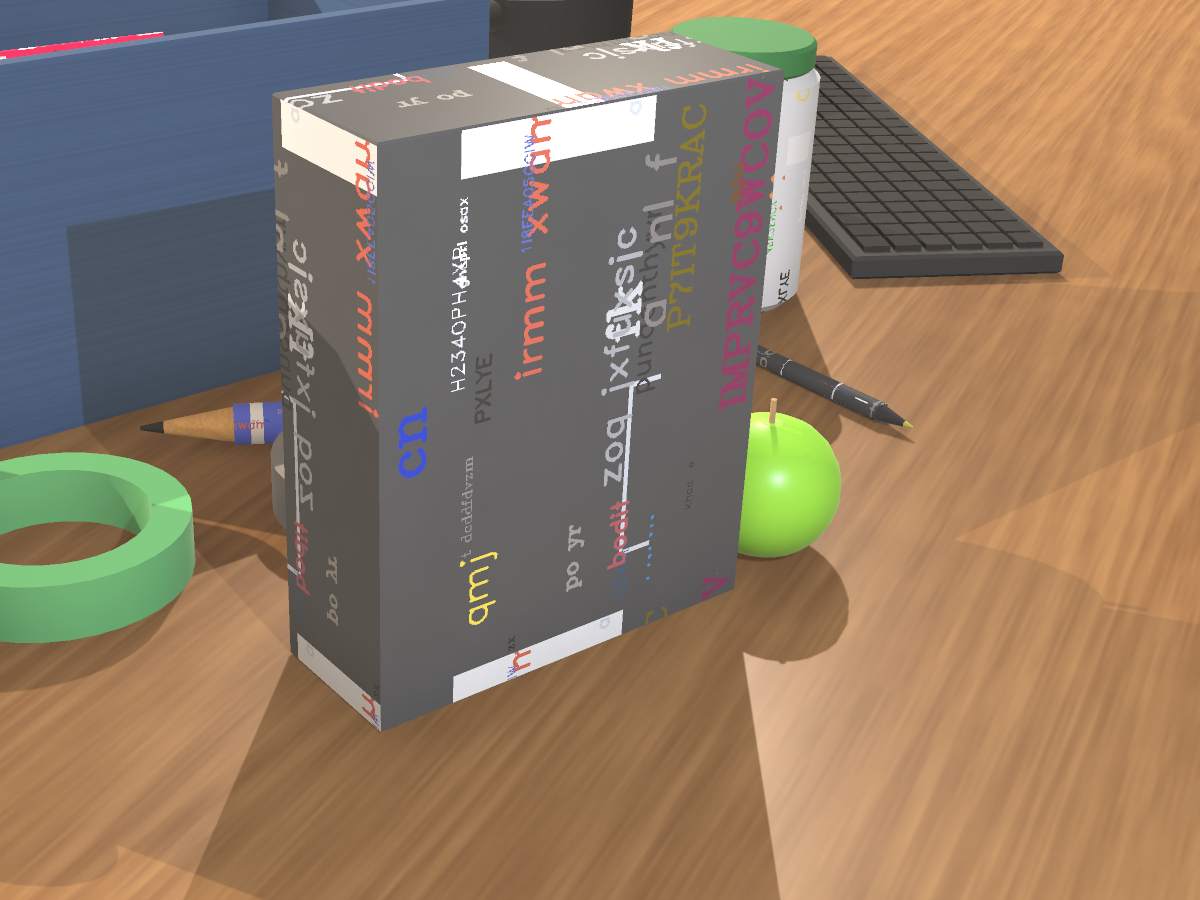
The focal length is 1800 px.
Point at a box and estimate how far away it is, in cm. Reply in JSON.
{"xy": [515, 356], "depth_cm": 59.6}
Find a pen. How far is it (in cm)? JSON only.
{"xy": [828, 388], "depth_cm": 88.0}
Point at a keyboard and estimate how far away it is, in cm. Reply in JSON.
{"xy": [905, 197], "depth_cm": 112.1}
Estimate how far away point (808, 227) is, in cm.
110.1
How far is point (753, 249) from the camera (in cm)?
65.0
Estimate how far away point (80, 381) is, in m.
0.811
